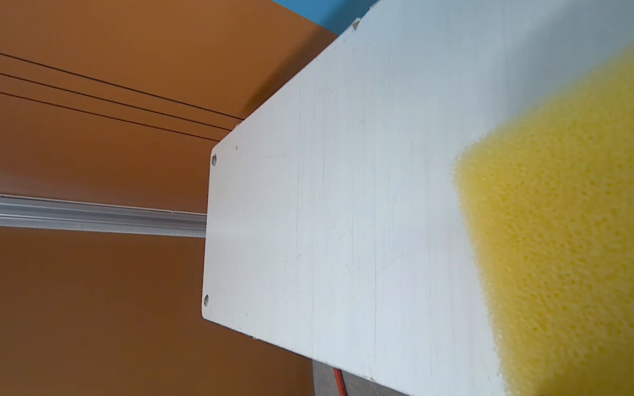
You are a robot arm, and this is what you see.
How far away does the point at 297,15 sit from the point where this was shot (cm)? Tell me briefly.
From the lens, the point at 297,15 is about 40.2 cm away.
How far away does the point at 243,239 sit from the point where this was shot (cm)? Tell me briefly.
From the lens, the point at 243,239 is about 35.9 cm away.
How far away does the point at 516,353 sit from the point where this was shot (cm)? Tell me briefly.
From the lens, the point at 516,353 is about 11.2 cm away.
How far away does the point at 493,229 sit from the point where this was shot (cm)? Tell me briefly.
From the lens, the point at 493,229 is about 12.7 cm away.
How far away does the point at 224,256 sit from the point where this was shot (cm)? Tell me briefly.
From the lens, the point at 224,256 is about 40.3 cm away.
